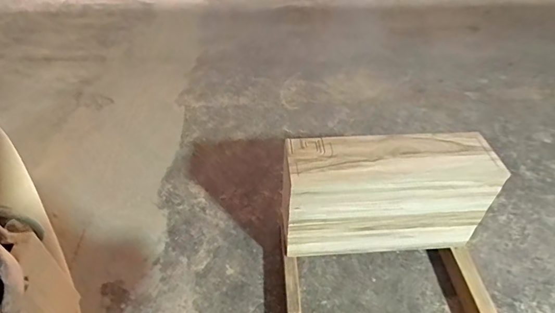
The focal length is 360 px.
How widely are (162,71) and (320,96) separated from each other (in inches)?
43.80

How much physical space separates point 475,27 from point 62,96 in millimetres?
2615

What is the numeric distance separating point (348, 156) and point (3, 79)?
7.759 ft

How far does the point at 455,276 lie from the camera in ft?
4.292

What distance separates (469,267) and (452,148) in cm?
46.4

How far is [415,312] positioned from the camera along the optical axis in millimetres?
1298

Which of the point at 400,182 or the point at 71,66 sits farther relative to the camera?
the point at 71,66

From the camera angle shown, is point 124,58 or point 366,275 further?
point 124,58

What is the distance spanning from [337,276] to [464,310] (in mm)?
448

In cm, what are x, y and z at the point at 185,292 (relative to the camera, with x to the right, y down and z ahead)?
(-35.1, 52.1, 139.1)

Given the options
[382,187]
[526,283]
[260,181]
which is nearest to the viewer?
[382,187]

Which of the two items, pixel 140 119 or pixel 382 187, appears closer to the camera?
pixel 382 187

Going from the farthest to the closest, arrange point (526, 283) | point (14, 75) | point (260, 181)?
point (14, 75) → point (260, 181) → point (526, 283)

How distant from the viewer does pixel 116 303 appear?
1342mm

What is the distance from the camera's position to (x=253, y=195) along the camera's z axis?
5.580 ft

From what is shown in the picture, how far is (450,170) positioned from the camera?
113.7 centimetres

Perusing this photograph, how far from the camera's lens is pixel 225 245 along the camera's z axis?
152.9 cm

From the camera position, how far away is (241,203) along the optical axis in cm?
167.4

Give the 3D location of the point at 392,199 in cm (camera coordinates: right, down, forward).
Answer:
(36.8, 13.6, 116.5)

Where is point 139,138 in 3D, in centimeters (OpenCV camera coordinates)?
(-75.6, -9.8, 198.8)

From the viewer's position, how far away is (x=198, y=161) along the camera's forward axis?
1.872 meters

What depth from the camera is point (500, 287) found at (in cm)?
133.0

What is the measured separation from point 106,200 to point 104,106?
0.837 meters
